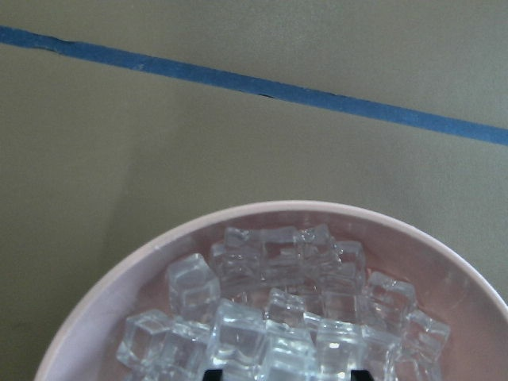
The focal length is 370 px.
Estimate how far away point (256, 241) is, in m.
0.184
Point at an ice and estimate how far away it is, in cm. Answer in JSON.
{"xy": [194, 289], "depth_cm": 18.7}
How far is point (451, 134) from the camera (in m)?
0.233
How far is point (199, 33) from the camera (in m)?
0.222
